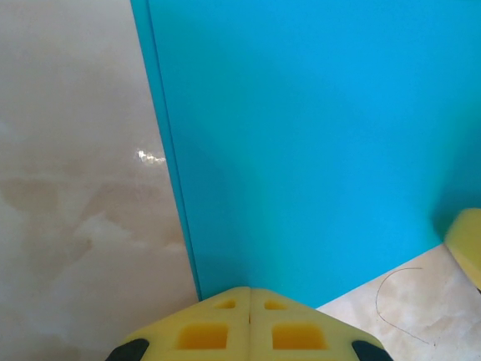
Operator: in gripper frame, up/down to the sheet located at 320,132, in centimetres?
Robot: Move 4.3cm up.
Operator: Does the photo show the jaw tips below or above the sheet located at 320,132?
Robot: The jaw tips appear below the sheet located at 320,132 in the photo.
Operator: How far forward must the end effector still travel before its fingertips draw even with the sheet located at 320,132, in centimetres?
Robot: 2.6cm or so.
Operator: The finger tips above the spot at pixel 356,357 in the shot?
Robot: Yes.
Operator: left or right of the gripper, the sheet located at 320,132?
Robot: Right for the sheet located at 320,132.
